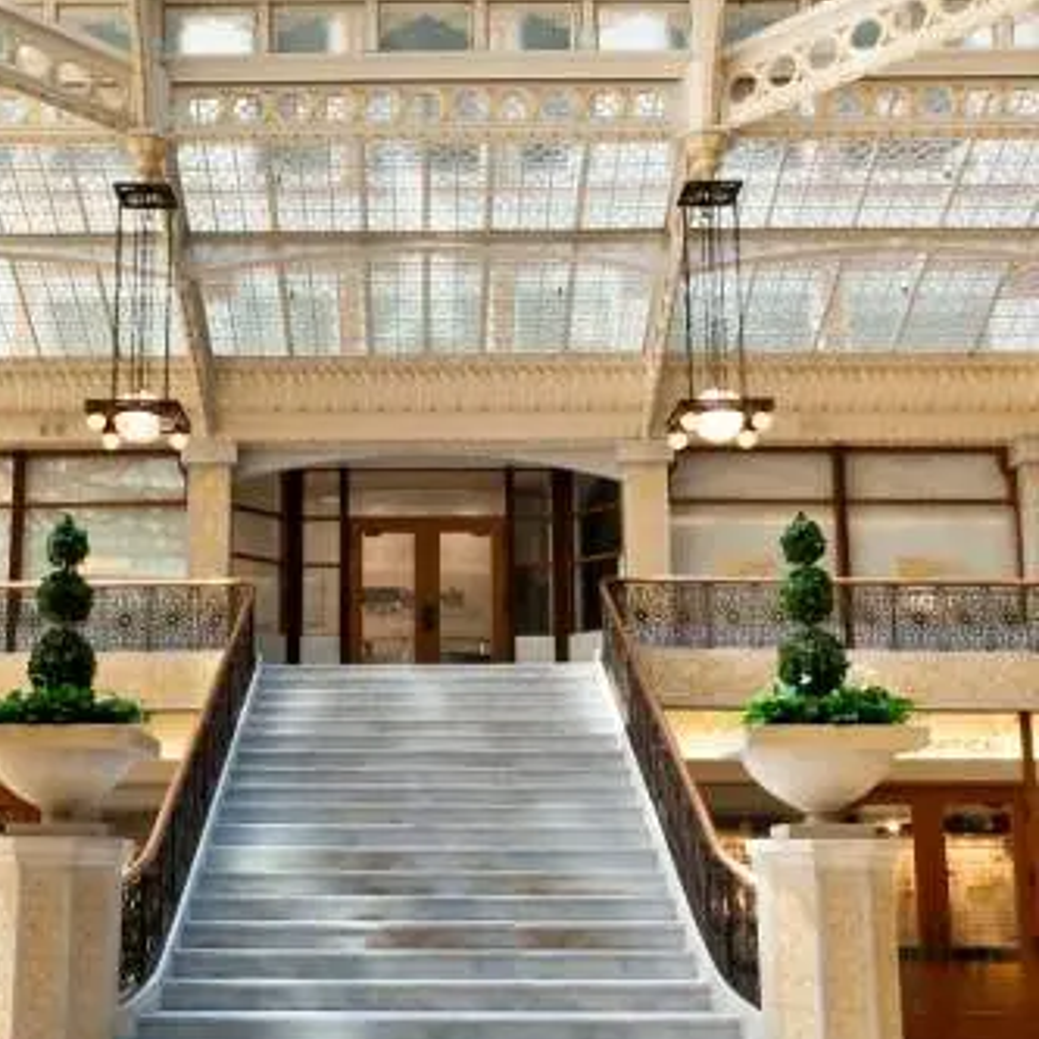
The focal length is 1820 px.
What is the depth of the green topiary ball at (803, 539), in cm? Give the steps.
Opposite edges: (802, 512), (802, 568)
Real size ≈ 27.3 cm
Apparent size = 568 − 512 = 56 px
Distance = focal length × real size ÷ apparent size = 1820 × 27.3 ÷ 56 = 887.2 cm
